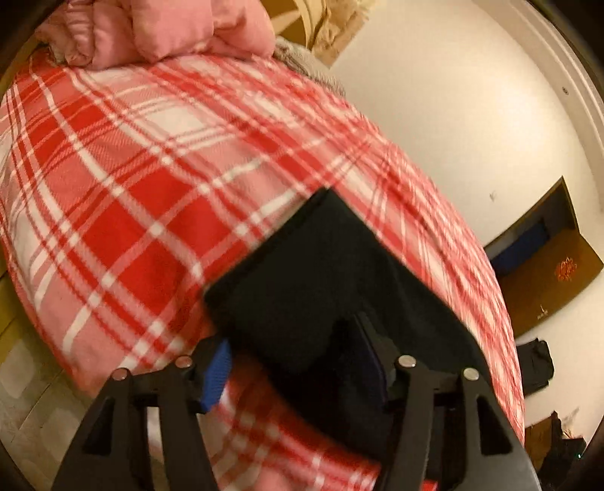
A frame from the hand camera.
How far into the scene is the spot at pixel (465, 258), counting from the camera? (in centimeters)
Approximately 55.9 cm
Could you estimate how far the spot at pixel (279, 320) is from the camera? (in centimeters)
Approximately 10.7 cm
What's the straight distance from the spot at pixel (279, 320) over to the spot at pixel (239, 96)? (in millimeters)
Approximately 280 mm
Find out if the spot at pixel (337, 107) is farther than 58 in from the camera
No
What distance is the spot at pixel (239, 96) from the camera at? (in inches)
Approximately 9.4 in
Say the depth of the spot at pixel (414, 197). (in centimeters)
Approximately 47.6 cm
